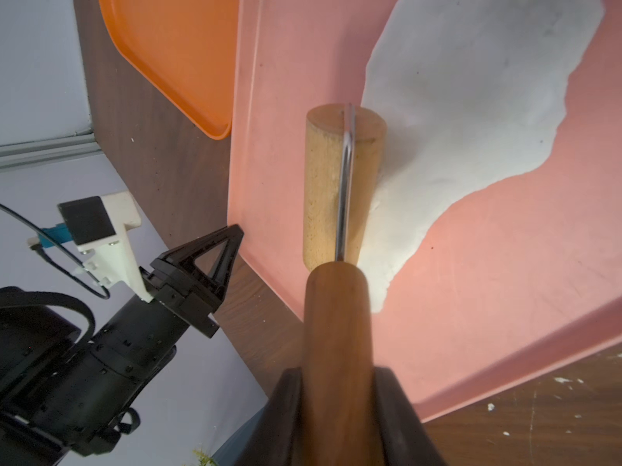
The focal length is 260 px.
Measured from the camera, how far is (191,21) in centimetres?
23.9

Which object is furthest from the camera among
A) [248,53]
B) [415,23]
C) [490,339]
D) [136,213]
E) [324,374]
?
[136,213]

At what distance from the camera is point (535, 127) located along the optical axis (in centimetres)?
11.6

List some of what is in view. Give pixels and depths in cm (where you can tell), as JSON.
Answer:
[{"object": "orange tray", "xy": [170, 60], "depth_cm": 28.5}, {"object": "pink tray", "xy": [546, 263], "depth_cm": 13.6}, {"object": "wooden roller", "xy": [327, 182]}]

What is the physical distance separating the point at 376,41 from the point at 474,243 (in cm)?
12.2

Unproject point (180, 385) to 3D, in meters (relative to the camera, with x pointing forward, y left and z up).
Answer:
(0.552, 0.270, -0.295)

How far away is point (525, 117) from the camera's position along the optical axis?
11.7 centimetres

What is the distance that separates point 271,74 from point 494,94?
15.2cm

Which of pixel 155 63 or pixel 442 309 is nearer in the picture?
pixel 442 309

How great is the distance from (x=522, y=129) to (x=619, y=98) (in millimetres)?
30

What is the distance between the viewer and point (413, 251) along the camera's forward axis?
184 mm

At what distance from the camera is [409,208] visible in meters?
0.171

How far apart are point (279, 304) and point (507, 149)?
28.6cm

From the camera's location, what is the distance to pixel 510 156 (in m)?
0.126

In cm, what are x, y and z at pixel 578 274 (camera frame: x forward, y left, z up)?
(12.9, -13.7, -2.0)

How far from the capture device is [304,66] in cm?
18.1

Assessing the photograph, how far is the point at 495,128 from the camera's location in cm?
12.5

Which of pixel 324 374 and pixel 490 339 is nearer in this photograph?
pixel 324 374
